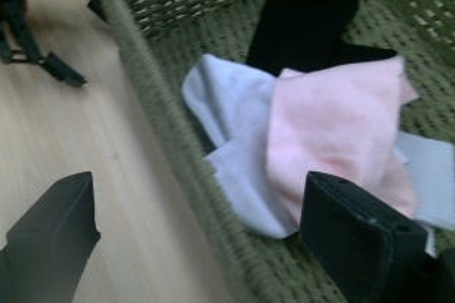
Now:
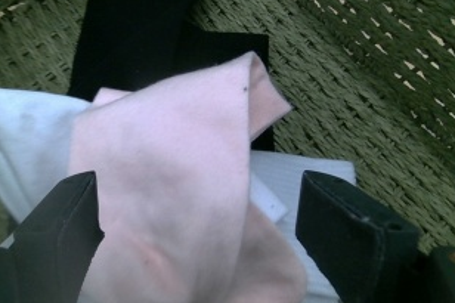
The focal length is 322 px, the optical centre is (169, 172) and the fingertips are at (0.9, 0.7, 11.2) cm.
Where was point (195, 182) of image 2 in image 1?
[364, 123]
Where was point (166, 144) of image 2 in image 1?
[345, 101]
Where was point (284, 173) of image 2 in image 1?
[402, 142]
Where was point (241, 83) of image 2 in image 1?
[397, 72]
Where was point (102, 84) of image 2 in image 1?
[285, 66]
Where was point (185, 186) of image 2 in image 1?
[357, 125]
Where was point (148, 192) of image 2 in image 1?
[329, 128]
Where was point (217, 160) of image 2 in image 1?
[378, 113]
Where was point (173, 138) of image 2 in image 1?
[350, 98]
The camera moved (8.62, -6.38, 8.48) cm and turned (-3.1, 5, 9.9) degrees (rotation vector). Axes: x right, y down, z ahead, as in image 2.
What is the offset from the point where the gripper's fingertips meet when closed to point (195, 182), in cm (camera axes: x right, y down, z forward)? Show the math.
In image 1: (364, 123)
Lens distortion: small
Without the rotation = (364, 123) rotated by (3.1, -5, -9.9) degrees = (317, 78)
Parallax in x = 317 - 195 = 122 px
Pixels from centre = 317 - 169 = 148 px
Depth = (focal length * move right - pixels from centre * move ahead) / parallax = (322 * 8.62 - 148 * 8.48) / 122 = (2775.64 - 1255.04) / 122 = 1520.6 / 122 = 12.5 cm
Right of the camera = (x - centre x) * depth / focal length = (195 - 169) * 12.5 / 322 = 1.0 cm
Down from the camera = (y - centre y) * depth / focal length = (182 - 172) * 12.5 / 322 = 0.4 cm
Offset = (right, down, depth) - fingertips = (1.0, 0.4, 12.5) - (0.9, 0.7, 11.2) = (0.1, -0.3, 1.3) cm
Between the fingers? maybe
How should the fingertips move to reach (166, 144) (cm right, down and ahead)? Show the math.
In image 1: (345, 101)
Lens distortion: small
Without the rotation = (345, 101) rotated by (3.1, -5, -9.9) degrees = (297, 60)
Parallax in x = 297 - 166 = 131 px
Pixels from centre = 297 - 169 = 128 px
Depth = (focal length * move right - pixels from centre * move ahead) / parallax = (322 * 8.62 - 128 * 8.48) / 131 = (2775.64 - 1085.44) / 131 = 1690.2 / 131 = 12.9 cm
Right of the camera = (x - centre x) * depth / focal length = (166 - 169) * 12.9 / 322 = -0.1 cm
Down from the camera = (y - centre y) * depth / focal length = (144 - 172) * 12.9 / 322 = -1.1 cm
Offset = (right, down, depth) - fingertips = (-0.1, -1.1, 12.9) - (0.9, 0.7, 11.2) = (-1.0, -1.8, 1.7) cm
Between the fingers? no
